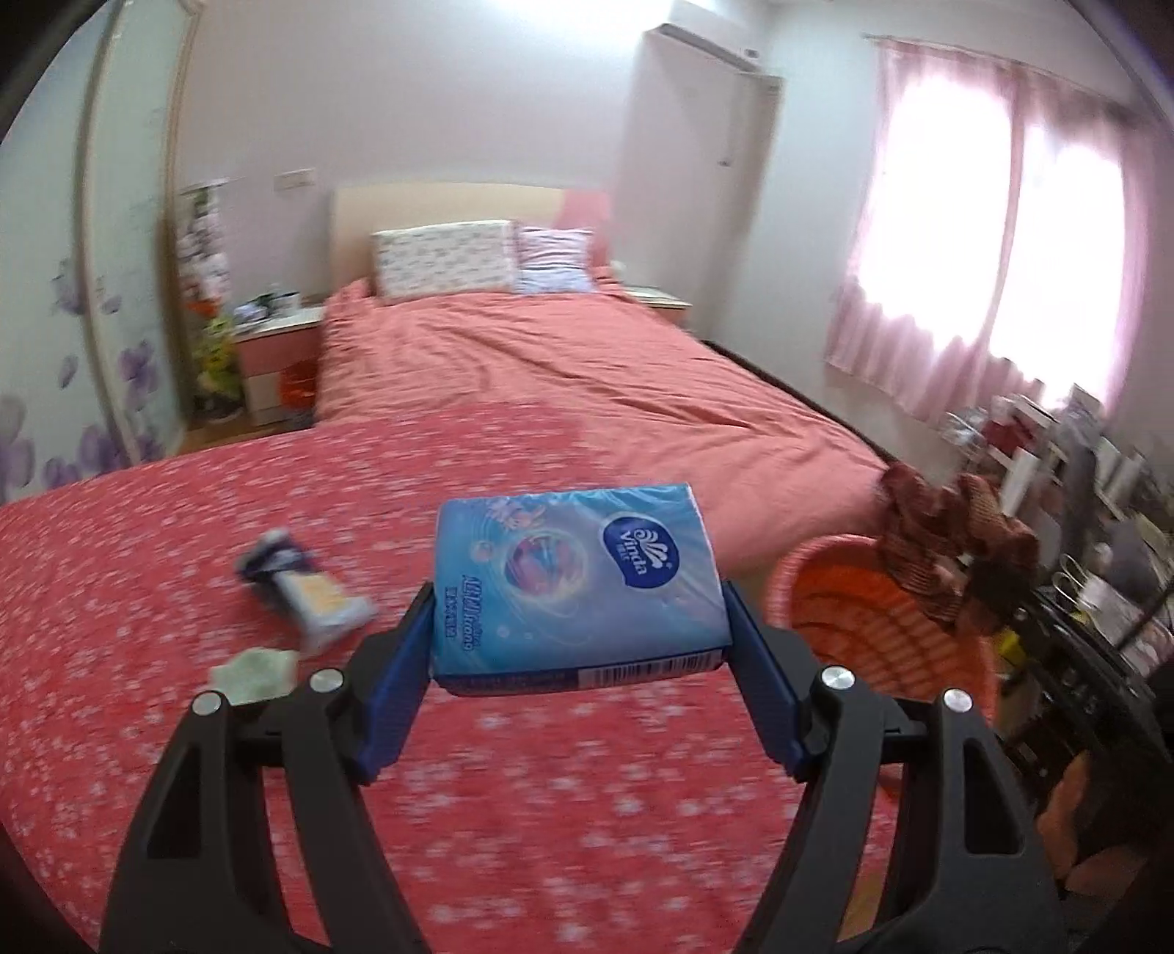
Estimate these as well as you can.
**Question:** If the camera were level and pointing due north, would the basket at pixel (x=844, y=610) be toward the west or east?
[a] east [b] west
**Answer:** [a] east

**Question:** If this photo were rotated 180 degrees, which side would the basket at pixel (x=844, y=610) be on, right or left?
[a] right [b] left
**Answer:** [b] left

